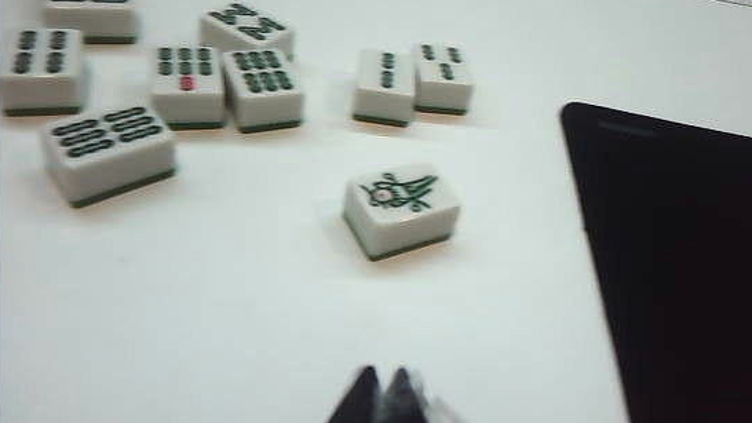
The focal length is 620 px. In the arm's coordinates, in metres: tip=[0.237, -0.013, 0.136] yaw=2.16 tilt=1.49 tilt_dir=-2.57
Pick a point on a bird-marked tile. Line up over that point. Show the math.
Bird-marked tile: at (400, 208)
Spot straight below the gripper: below the picture
Offset right in the picture ≈ 0.004 m
Offset up in the picture ≈ 0.149 m
Picture right, in the arm's axes = (cos(yaw), sin(yaw)) = (cos(2.16), sin(2.16)) = (-0.556, 0.831)
Picture up, in the arm's axes = (-sin(yaw), cos(yaw)) = (-0.831, -0.556)
Move = offset right × picture right + offset up × picture up = 0.004 × (-0.556, 0.831) + 0.149 × (-0.831, -0.556) = (-0.126, -0.080) m
New position = tip + move = (0.237, -0.013) + (-0.126, -0.080) = (0.111, -0.093) m
Distance to move = √((-0.126)² + (-0.080)²) = 0.149 m
Already lined up (within 0.02 m)? 0.149 ≥ 0.02, so no
